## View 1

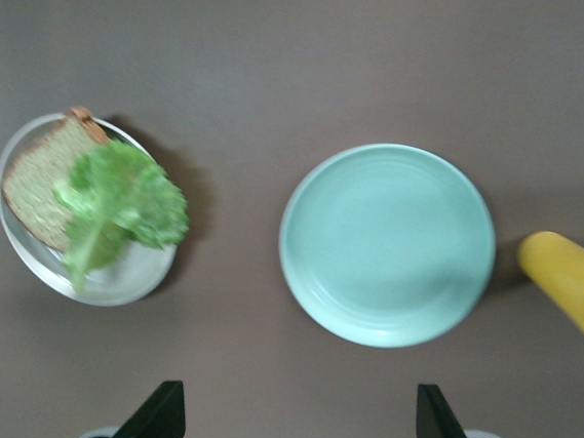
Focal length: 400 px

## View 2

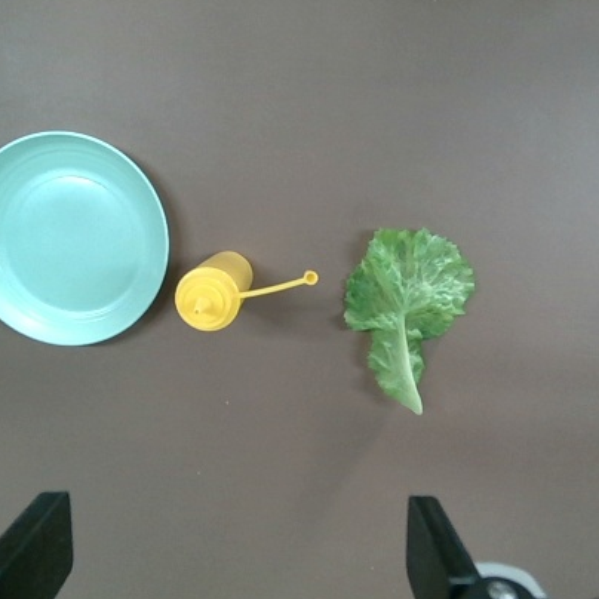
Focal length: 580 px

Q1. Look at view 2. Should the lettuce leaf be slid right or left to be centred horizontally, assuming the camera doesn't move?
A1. Left

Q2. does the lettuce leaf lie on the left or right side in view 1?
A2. Left

